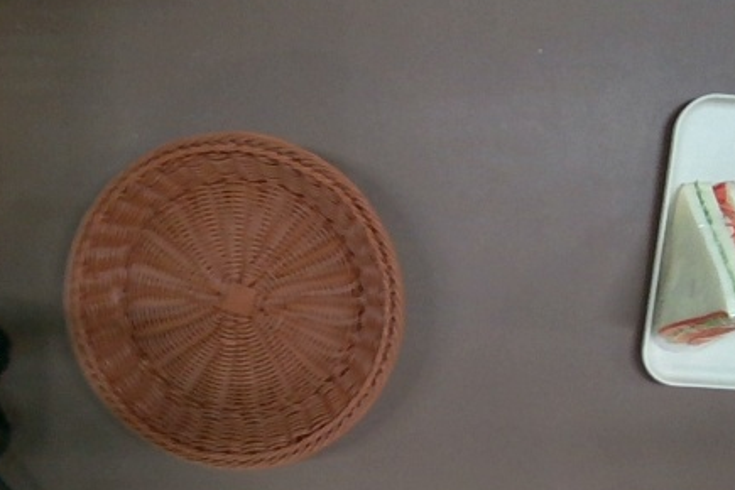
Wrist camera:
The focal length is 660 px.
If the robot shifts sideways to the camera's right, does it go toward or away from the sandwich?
toward
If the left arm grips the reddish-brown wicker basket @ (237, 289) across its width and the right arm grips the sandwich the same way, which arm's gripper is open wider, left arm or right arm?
left arm
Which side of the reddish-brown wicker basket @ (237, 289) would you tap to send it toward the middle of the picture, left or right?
left
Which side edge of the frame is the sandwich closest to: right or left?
right
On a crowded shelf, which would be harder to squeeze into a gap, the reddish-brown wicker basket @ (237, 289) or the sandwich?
the reddish-brown wicker basket
